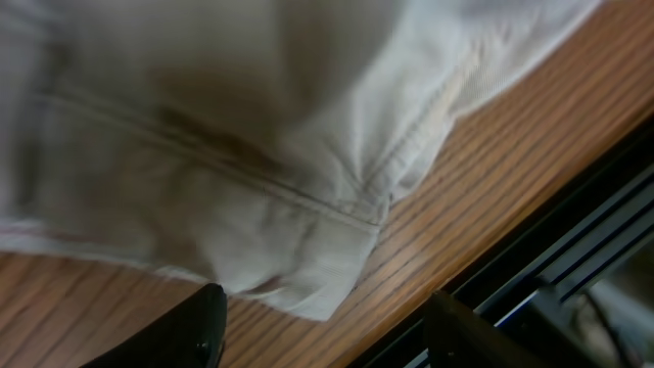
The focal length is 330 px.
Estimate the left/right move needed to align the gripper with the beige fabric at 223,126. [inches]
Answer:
1.2 inches to the left
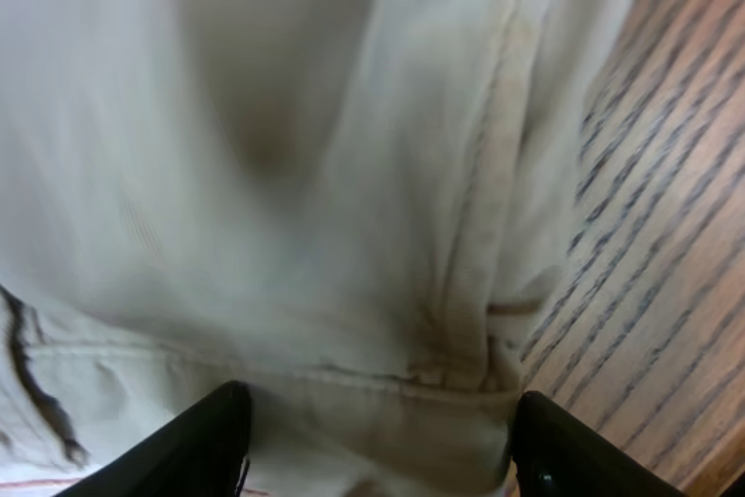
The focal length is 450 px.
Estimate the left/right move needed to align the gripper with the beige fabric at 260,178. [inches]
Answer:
0.9 inches to the left
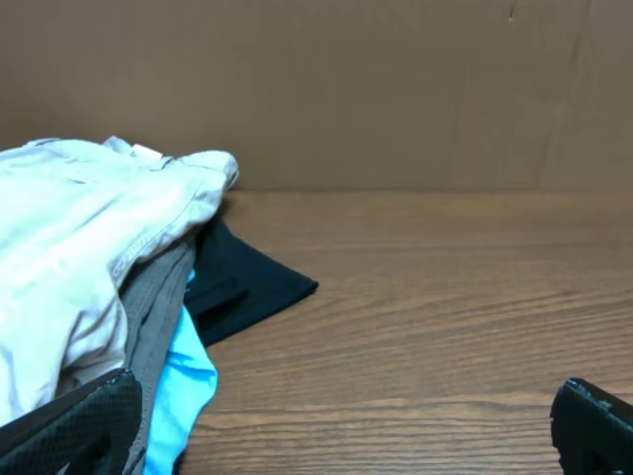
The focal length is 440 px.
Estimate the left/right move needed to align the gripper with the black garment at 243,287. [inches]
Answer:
3.9 inches to the left
